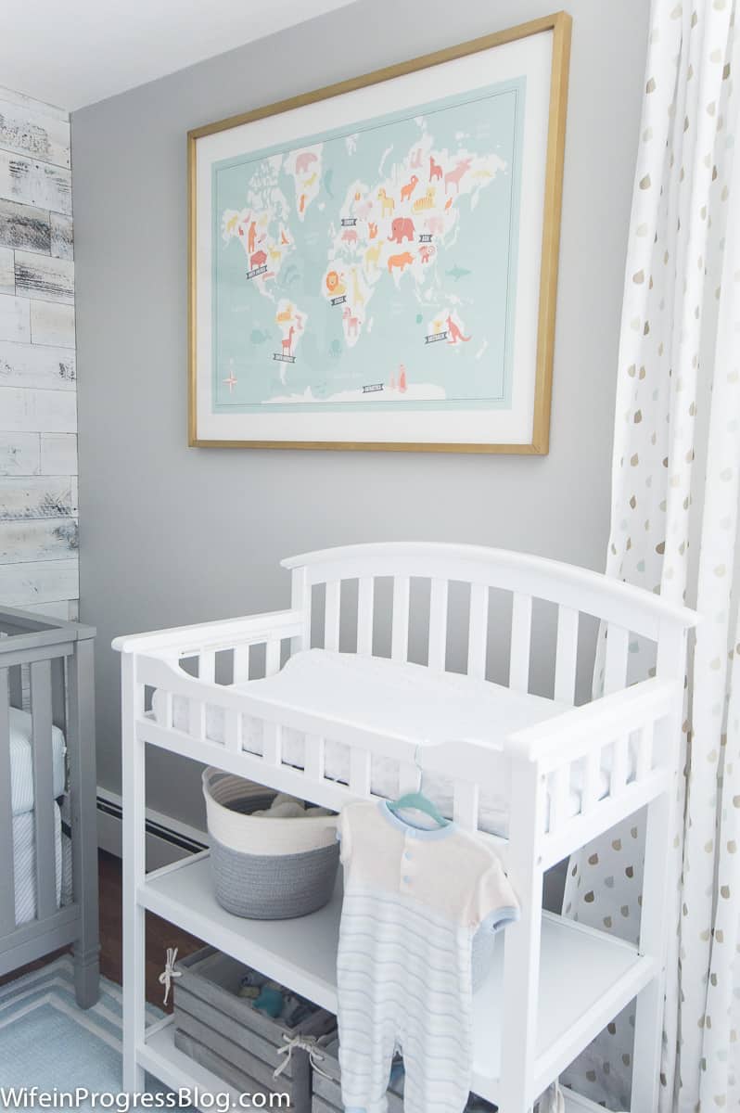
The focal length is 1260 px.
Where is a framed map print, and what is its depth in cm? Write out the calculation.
Position in the image: (385, 256)
Endpoints: (245, 446), (562, 12)
Size in pixels = sqrt((562 - 245)**2 + (446 - 12)**2) = 537 px
Physical size ~ 122.4 cm
Depth = focal length * physical size / size in pixels = 1260 * 122.4 / 537 = 287.2 cm
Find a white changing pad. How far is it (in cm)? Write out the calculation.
Position in the image: (389, 712)
Endpoints: (156, 692), (606, 773)
Size in pixels = sqrt((606 - 156)**2 + (773 - 692)**2) = 457 px
Physical size ~ 88.3 cm
Depth = focal length * physical size / size in pixels = 1260 * 88.3 / 457 = 243.5 cm
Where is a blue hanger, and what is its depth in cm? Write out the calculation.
Position in the image: (418, 800)
Endpoints: (414, 753), (439, 825)
Size in pixels = sqrt((439 - 414)**2 + (825 - 753)**2) = 76 px
Physical size ~ 12.4 cm
Depth = focal length * physical size / size in pixels = 1260 * 12.4 / 76 = 205.6 cm
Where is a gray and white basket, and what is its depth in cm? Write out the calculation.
Position in the image: (266, 852)
Endpoints: (202, 773), (317, 908)
Size in pixels = sqrt((317 - 202)**2 + (908 - 773)**2) = 177 px
Physical size ~ 34.6 cm
Depth = focal length * physical size / size in pixels = 1260 * 34.6 / 177 = 246.3 cm
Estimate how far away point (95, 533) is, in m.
3.805
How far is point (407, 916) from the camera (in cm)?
206.2
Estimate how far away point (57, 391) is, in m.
3.775
